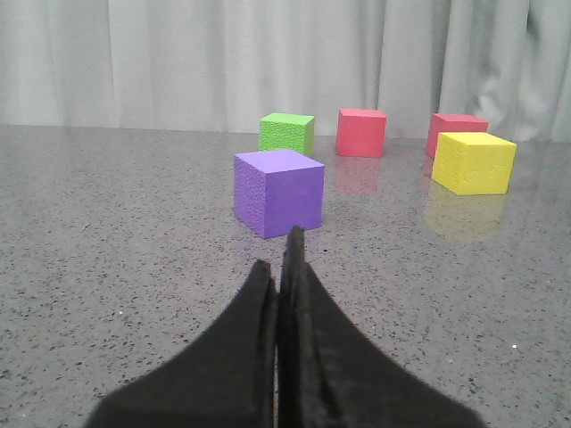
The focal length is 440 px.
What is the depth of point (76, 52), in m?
0.689
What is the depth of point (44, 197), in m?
0.434
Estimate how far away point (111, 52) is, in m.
0.693
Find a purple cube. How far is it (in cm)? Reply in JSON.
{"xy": [278, 183], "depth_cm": 35.9}
